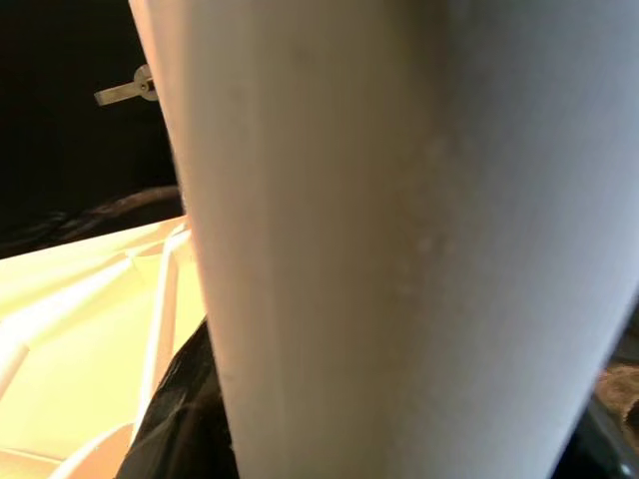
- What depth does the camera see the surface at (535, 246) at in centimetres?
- 4.8 centimeters
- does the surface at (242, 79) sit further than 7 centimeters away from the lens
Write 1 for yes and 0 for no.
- 0
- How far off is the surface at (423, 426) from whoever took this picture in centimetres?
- 5.9 centimeters
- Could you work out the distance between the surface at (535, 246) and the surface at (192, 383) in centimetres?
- 5.4 centimeters
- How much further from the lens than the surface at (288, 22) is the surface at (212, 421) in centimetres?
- 2.3 centimeters
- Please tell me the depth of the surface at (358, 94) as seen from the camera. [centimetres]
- 4.2 centimeters
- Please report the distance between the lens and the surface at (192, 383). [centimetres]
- 6.5 centimeters
